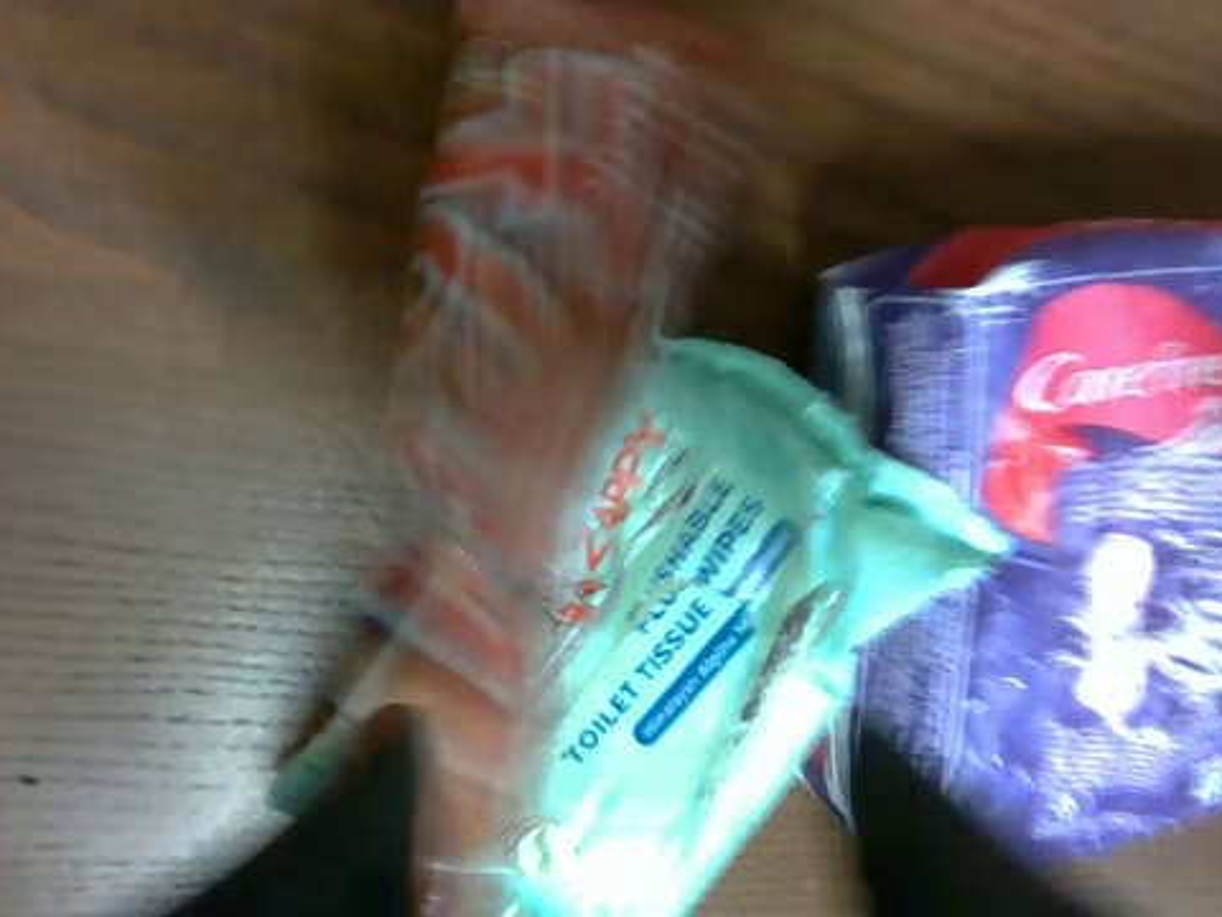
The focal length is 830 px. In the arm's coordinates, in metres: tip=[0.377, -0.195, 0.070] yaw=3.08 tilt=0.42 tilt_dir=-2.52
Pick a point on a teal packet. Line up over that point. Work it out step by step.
Teal packet: pixel (767, 538)
Going straight down, the gripper lands at: (529, 602)
Offset right in the picture ≈ 0.037 m
Offset up in the picture ≈ 0.012 m
Picture right, in the arm's axes = (cos(yaw), sin(yaw)) = (cos(3.08), sin(3.08)) = (-0.998, 0.062)
Picture up, in the arm's axes = (-sin(yaw), cos(yaw)) = (-0.062, -0.998)
Move = offset right · picture right + offset up · picture up = 0.037 · (-0.998, 0.062) + 0.012 · (-0.062, -0.998) = (-0.038, -0.010) m
New position = tip + move = (0.377, -0.195) + (-0.038, -0.010) = (0.339, -0.205) m
Distance to move = √((-0.038)² + (-0.010)²) = 0.039 m
Lined up before moving (within 0.02 m)? 0.039 ≥ 0.02, so no
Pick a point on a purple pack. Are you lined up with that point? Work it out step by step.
Purple pack: pixel (1159, 380)
Going straight down, the gripper lands at: (529, 602)
Offset right in the picture ≈ 0.097 m
Offset up in the picture ≈ 0.039 m
Picture right, in the arm's axes = (cos(yaw), sin(yaw)) = (cos(3.08), sin(3.08)) = (-0.998, 0.062)
Picture up, in the arm's axes = (-sin(yaw), cos(yaw)) = (-0.062, -0.998)
Move = offset right · picture right + offset up · picture up = 0.097 · (-0.998, 0.062) + 0.039 · (-0.062, -0.998) = (-0.099, -0.033) m
New position = tip + move = (0.377, -0.195) + (-0.099, -0.033) = (0.278, -0.228) m
Distance to move = √((-0.099)² + (-0.033)²) = 0.104 m
Lined up (within 0.02 m)? 0.104 ≥ 0.02, so no
